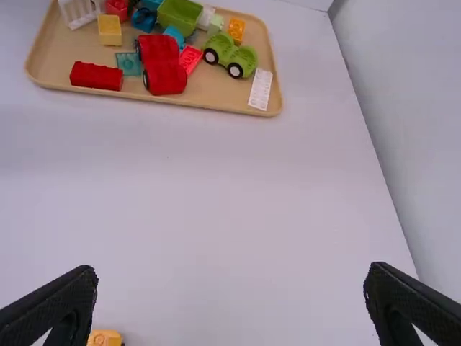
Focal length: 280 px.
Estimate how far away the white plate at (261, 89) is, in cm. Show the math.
Real size ~ 3.1 cm
Edge pixels: (251, 87), (269, 91)
Size in pixels = sqrt((269 - 251)**2 + (91 - 87)**2) = 18 px
Depth = focal length * real size / size in pixels = 280 * 3.1 / 18 = 48.2 cm
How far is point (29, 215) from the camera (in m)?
0.300
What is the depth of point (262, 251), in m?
0.350
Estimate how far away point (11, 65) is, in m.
0.385
